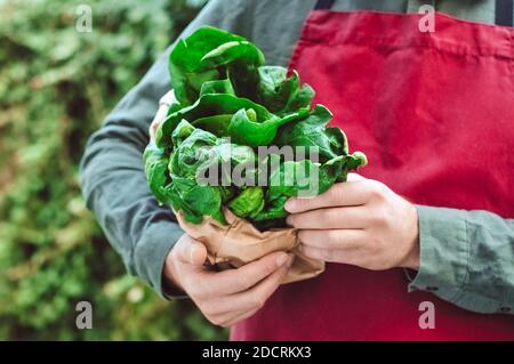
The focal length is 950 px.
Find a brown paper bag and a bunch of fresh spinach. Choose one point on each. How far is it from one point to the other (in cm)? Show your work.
Brown paper bag: pixel (249, 244), depth ≈ 103.0 cm
Bunch of fresh spinach: pixel (238, 134), depth ≈ 97.3 cm
Difference across the image ≈ 11.7 cm
Depth difference = 103.0 - 97.3 = 5.7 cm
Total distance = √(difference across the image² + depth difference²) = √(11.7² + 5.7²) = 13.0 cm
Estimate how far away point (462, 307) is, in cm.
110.5
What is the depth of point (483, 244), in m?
1.052
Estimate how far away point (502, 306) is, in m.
1.073
